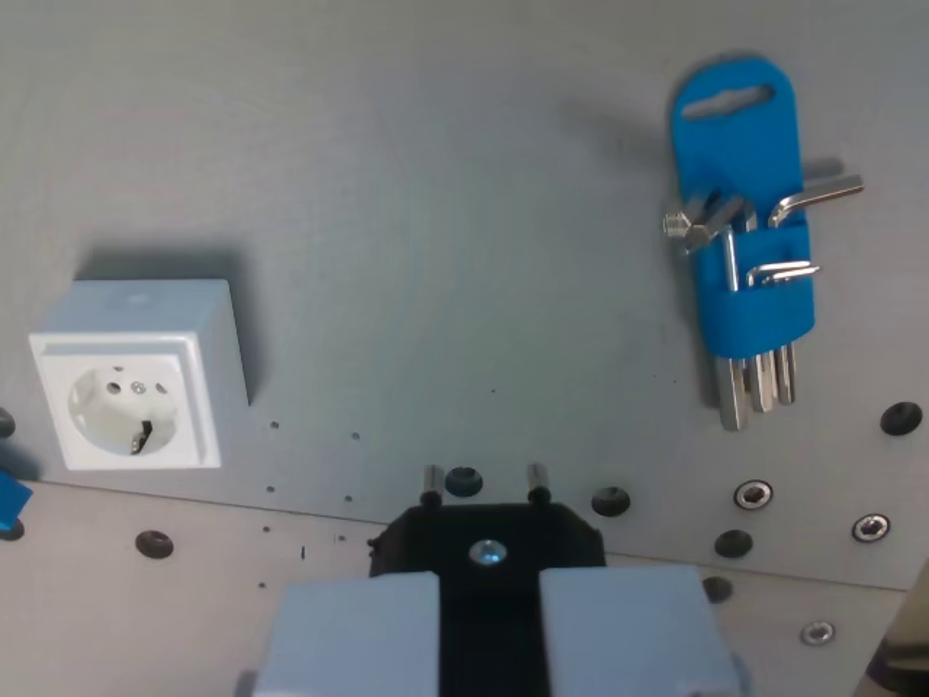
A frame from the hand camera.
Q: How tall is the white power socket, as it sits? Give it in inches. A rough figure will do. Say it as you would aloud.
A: Two inches
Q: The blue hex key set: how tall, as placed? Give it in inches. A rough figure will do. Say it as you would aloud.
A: Two inches
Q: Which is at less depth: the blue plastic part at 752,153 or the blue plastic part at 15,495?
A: The blue plastic part at 752,153
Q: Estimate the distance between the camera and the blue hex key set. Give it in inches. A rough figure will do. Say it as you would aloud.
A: Thirteen inches
